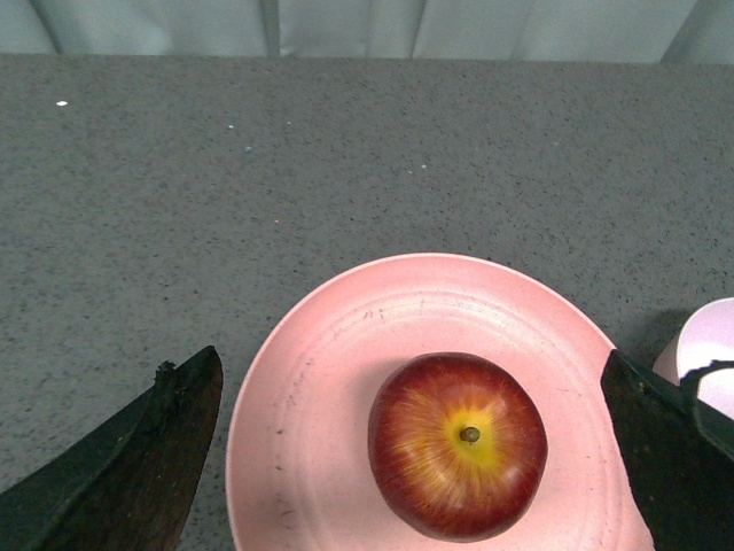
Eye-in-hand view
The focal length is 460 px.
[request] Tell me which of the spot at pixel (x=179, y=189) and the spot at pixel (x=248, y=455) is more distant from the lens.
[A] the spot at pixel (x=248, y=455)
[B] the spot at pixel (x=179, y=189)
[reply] [B]
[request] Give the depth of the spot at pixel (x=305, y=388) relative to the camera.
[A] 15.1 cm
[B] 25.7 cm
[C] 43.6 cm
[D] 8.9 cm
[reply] [B]
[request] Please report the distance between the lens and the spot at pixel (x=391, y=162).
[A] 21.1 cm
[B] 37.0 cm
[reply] [B]
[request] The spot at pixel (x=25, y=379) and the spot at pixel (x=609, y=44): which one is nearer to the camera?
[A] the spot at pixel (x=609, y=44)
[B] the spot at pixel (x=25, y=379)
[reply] [B]
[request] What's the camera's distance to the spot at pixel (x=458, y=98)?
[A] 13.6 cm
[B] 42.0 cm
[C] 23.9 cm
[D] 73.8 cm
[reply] [B]
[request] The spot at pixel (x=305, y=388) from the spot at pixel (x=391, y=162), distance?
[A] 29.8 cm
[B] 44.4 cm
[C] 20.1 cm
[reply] [C]
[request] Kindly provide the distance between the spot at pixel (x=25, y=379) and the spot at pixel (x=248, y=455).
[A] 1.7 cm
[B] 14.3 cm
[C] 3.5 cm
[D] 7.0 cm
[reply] [B]
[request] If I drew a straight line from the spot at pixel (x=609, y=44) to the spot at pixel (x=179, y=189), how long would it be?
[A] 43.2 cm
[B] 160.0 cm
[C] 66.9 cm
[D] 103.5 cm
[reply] [A]
